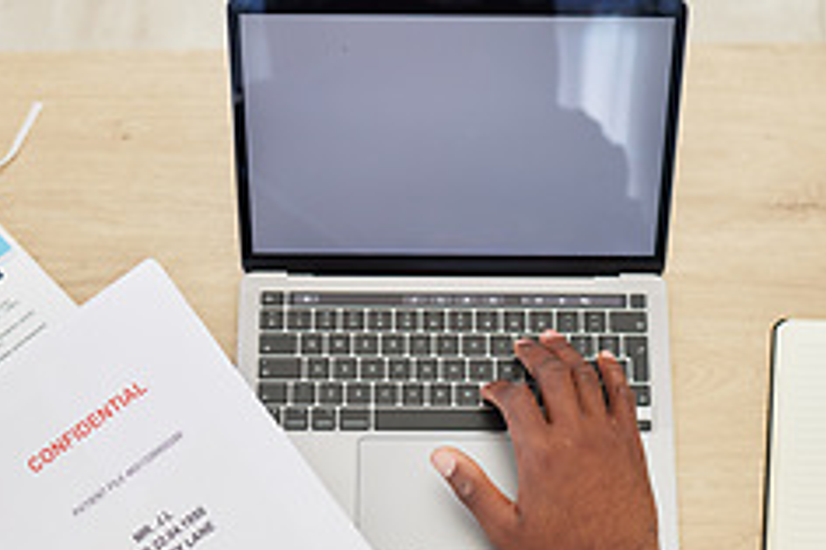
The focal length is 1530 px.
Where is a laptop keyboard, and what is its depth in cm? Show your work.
Pixel: (425, 355)
Edge pixels: (257, 369), (645, 334)
Apparent size = √((645 − 257)² + (369 − 334)²) = 390 px
Physical size ≈ 27.3 cm
Distance = focal length × physical size / apparent size = 1530 × 27.3 / 390 = 107.1 cm
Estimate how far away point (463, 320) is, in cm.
107.2
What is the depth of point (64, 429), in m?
1.02
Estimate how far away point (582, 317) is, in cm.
107.2
